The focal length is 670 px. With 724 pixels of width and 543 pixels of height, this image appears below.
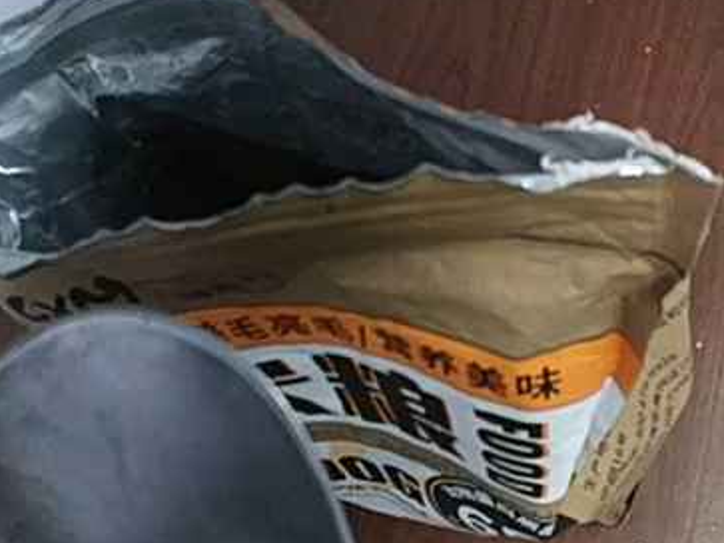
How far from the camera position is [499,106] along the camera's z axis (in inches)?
18.14

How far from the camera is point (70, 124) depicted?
0.669 ft

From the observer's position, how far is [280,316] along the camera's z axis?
168 mm

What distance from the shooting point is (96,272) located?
0.501ft

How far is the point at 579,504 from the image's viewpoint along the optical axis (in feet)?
0.718

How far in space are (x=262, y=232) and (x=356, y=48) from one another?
0.434 meters

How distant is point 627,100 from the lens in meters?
0.427

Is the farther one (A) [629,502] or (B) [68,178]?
(A) [629,502]

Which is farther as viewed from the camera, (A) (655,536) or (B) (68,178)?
(A) (655,536)

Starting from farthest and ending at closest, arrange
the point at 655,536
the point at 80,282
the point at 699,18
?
the point at 699,18
the point at 655,536
the point at 80,282

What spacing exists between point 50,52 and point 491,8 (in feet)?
1.310

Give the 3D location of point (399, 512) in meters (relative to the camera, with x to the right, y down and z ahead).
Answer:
(0.017, 0.108, 0.289)

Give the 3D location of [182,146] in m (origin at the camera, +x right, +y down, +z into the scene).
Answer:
(-0.058, -0.041, 0.213)

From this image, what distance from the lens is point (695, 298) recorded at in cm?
36.8

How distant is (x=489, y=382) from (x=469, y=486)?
7.9 centimetres

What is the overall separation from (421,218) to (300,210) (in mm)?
22

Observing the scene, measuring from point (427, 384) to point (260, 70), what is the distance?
94 millimetres

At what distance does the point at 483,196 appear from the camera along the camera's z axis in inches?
3.93

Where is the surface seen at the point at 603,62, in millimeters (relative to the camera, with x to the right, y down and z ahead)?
(170, -151, 444)

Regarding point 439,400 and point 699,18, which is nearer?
point 439,400

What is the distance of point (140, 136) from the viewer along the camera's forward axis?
0.211m

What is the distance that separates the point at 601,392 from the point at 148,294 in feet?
0.373

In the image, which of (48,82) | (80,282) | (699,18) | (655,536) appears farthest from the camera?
(699,18)
